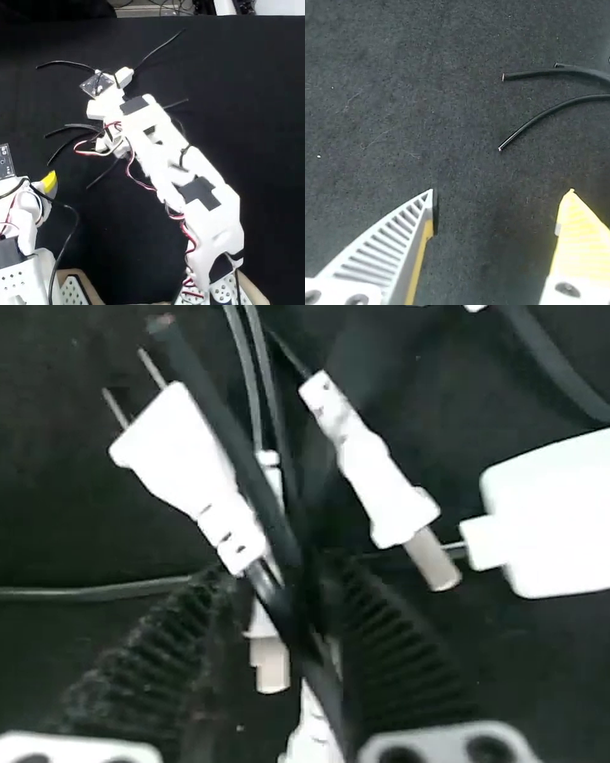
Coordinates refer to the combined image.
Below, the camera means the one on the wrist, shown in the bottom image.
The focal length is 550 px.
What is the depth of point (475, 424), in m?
0.13
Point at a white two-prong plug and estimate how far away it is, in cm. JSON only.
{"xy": [177, 464], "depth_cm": 11.1}
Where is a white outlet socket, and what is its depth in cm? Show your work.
Position in the image: (596, 508)
Opposite edges: (569, 439), (604, 589)
Span in the image = √((604 - 569)² + (589 - 439)²) = 154 px
Physical span ≈ 3.4 cm
Depth = focal length × physical span / span in the image = 550 × 3.4 / 154 = 12.1 cm
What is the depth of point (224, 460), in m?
0.11
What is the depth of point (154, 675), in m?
0.09
